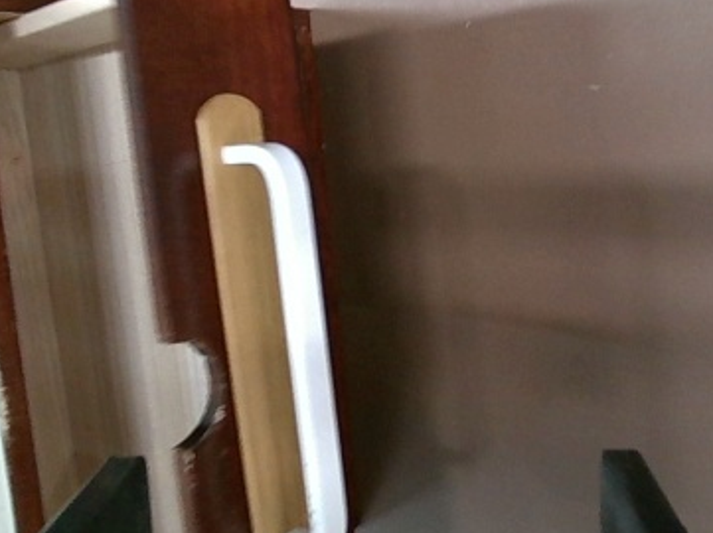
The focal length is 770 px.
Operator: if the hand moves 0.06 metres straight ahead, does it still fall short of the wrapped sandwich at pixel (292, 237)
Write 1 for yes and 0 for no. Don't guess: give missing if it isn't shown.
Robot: missing
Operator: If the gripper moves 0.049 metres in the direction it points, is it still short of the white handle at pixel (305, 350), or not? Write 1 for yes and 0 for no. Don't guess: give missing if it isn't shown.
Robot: 1
